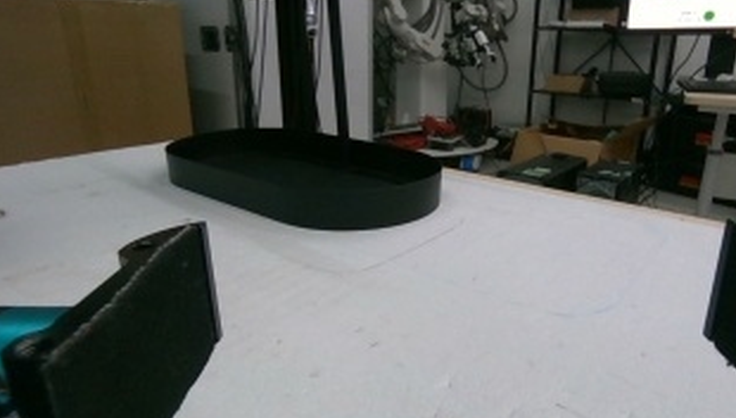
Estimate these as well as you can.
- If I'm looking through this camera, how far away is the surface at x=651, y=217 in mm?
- 389 mm
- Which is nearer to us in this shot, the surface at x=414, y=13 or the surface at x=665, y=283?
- the surface at x=665, y=283
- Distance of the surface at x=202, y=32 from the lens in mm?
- 2289 mm
